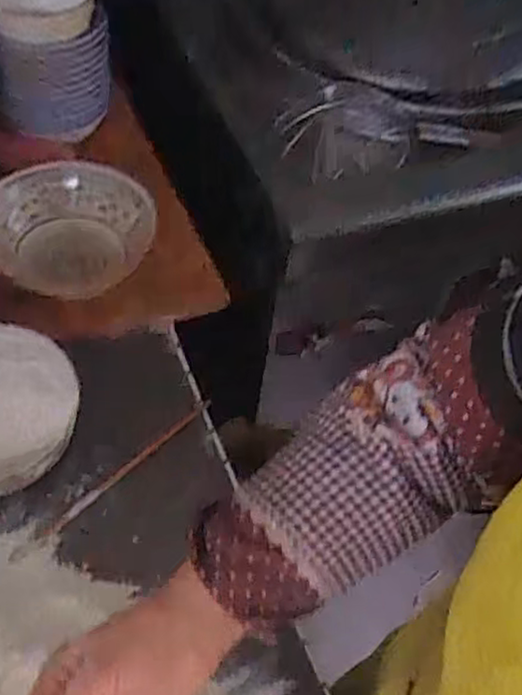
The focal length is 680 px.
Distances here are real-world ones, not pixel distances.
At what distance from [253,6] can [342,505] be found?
1.320 meters

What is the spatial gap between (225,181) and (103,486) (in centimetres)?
55.2

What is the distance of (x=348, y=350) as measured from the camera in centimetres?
120.4

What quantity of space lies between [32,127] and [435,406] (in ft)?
2.334

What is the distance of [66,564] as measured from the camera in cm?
59.6

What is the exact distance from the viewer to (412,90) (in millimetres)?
1234

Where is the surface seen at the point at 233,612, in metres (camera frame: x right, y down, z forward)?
(-0.015, 0.154, 0.366)

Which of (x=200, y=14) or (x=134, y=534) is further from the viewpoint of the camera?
(x=200, y=14)

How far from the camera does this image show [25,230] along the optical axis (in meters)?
0.831

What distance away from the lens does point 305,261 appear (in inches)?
41.32

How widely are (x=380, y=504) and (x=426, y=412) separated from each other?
0.060 metres

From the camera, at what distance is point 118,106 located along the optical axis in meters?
0.943

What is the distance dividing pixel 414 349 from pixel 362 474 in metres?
0.088

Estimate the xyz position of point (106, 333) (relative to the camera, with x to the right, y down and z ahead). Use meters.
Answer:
(-0.183, -0.007, 0.810)

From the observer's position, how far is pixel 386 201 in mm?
1147

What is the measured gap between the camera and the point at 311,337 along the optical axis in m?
1.171

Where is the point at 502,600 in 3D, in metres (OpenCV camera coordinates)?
(0.092, 0.098, 0.249)

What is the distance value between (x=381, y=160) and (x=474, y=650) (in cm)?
96.0

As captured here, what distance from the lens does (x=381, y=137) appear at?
3.779ft
